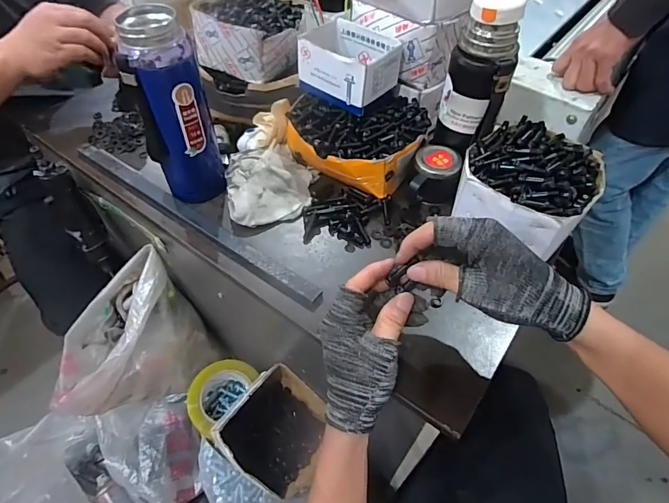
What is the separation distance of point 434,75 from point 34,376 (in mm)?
1169

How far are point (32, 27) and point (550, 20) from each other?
3.056 feet

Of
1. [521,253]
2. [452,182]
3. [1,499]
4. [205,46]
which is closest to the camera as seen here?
[521,253]

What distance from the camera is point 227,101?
63.2 cm

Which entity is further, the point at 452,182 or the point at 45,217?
the point at 45,217

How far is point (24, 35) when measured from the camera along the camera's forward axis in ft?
1.99

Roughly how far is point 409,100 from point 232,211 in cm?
29.8

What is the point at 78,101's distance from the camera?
0.72m

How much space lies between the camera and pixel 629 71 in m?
0.80

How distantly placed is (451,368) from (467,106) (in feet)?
1.03

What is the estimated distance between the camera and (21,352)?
1.09m

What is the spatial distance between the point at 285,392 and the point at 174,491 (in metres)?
0.37

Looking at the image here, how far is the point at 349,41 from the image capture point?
582 mm

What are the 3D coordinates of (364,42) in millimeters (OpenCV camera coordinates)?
(42, -289, 570)

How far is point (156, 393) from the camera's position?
0.73m

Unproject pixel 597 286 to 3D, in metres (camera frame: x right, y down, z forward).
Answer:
(0.723, 0.096, 1.130)

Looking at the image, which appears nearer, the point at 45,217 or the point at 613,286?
the point at 45,217

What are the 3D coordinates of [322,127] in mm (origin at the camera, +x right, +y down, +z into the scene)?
(-16, -167, 554)

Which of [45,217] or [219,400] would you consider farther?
[45,217]

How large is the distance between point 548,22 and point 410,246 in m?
0.76

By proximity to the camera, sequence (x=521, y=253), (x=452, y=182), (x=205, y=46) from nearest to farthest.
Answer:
1. (x=521, y=253)
2. (x=452, y=182)
3. (x=205, y=46)

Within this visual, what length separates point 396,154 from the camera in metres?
0.53

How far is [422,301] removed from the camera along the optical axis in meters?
0.39
